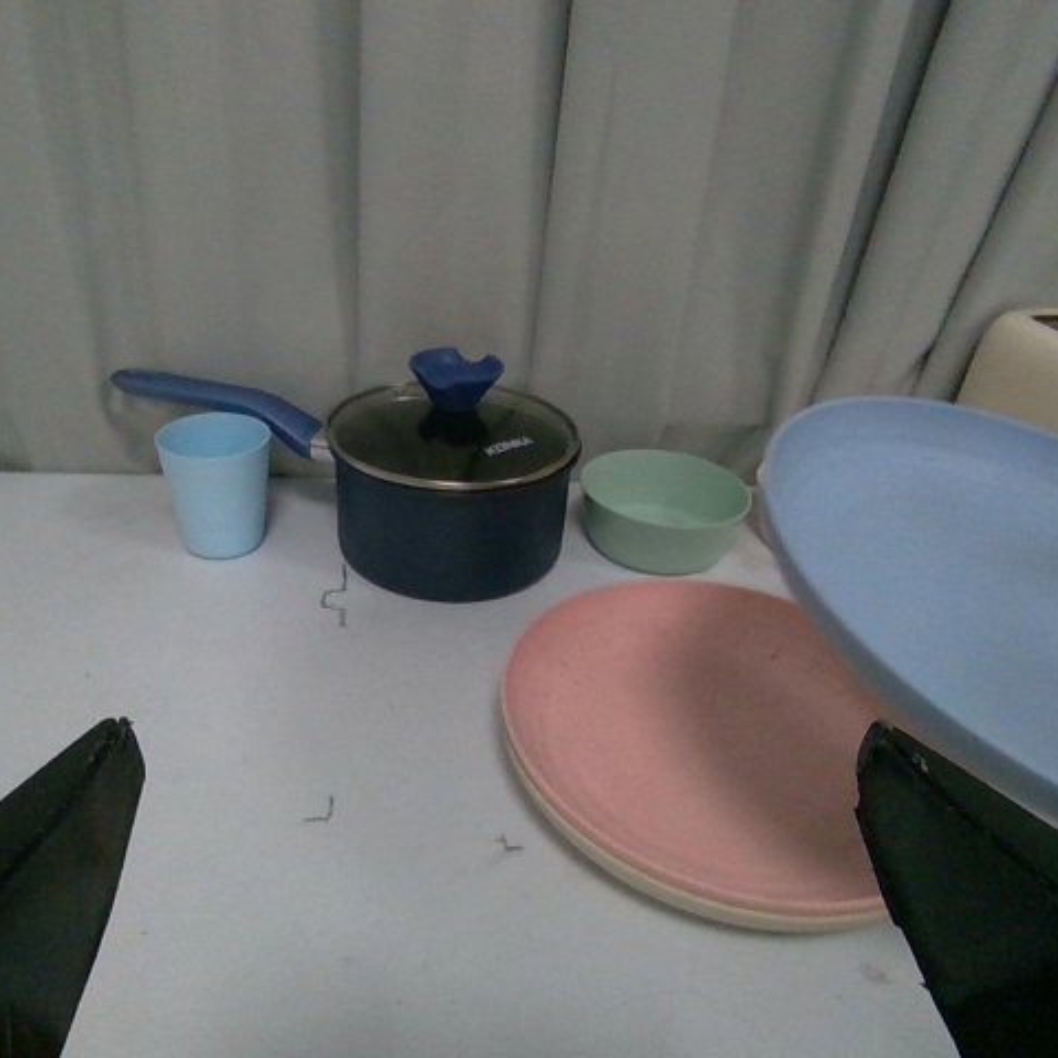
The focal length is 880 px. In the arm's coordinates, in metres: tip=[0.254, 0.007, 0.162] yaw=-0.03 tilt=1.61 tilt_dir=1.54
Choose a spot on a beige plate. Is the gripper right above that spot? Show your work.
Beige plate: pixel (697, 895)
Spot straight below the gripper: below the picture
Error right in the picture: about 0.120 m
Error up in the picture: about 0.167 m
Picture right, in the arm's axes = (cos(yaw), sin(yaw)) = (cos(-0.03), sin(-0.03)) = (1.000, -0.030)
Picture up, in the arm's axes = (-sin(yaw), cos(yaw)) = (0.030, 1.000)
Move = error right * picture right + error up * picture up = 0.120 * (1.000, -0.030) + 0.167 * (0.030, 1.000) = (0.125, 0.163) m
Goal = tip + move = (0.254, 0.007) + (0.125, 0.163) = (0.379, 0.170) m
Distance to move = sqrt(0.125^2 + 0.163^2) = 0.205 m
Lined up (within 0.02 m)? 0.205 >= 0.02, so no
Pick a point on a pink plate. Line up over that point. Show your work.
Pink plate: pixel (688, 728)
Spot straight below the gripper: below the picture
Error right in the picture: about 0.152 m
Error up in the picture: about 0.282 m
Picture right, in the arm's axes = (cos(yaw), sin(yaw)) = (cos(-0.03), sin(-0.03)) = (1.000, -0.030)
Picture up, in the arm's axes = (-sin(yaw), cos(yaw)) = (0.030, 1.000)
Move = error right * picture right + error up * picture up = 0.152 * (1.000, -0.030) + 0.282 * (0.030, 1.000) = (0.160, 0.277) m
Goal = tip + move = (0.254, 0.007) + (0.160, 0.277) = (0.414, 0.284) m
Distance to move = sqrt(0.160^2 + 0.277^2) = 0.320 m
Lined up before the move (within 0.02 m)? 0.320 >= 0.02, so no
